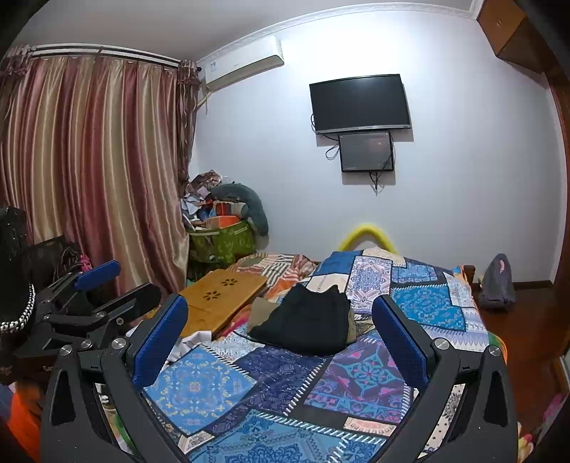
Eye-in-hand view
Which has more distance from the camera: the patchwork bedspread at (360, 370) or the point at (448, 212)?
point at (448, 212)
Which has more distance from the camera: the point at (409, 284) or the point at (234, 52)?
point at (234, 52)
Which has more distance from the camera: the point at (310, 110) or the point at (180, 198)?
point at (180, 198)
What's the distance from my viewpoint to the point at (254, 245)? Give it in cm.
211
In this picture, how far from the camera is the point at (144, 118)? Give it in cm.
150
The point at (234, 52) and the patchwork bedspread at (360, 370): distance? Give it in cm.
245
